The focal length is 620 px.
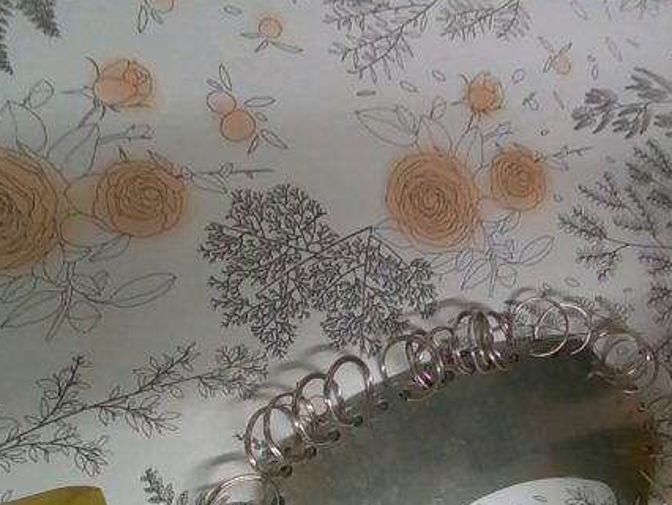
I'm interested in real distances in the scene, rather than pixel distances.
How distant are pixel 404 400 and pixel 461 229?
7.1 cm

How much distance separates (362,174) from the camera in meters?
0.23

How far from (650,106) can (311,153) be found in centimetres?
17.3

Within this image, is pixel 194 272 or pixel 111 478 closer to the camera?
pixel 111 478

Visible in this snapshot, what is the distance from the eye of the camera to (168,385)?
0.20 m

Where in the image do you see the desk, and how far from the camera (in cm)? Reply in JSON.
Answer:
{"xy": [366, 51], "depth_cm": 24.8}

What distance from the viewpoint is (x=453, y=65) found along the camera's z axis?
25.9 centimetres

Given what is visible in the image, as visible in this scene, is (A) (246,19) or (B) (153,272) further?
(A) (246,19)

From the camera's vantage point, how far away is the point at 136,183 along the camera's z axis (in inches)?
8.30

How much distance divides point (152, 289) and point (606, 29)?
0.24 meters

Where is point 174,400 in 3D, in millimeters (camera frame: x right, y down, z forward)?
(-51, 47, 197)

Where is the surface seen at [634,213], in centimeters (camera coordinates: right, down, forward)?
(13.6, -1.8, 26.7)

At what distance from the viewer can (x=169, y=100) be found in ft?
0.73

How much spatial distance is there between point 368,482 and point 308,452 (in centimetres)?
2.3

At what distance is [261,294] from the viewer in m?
0.21

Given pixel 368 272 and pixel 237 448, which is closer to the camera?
pixel 237 448

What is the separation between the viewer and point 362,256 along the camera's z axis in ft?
0.74

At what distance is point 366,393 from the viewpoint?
0.21 m
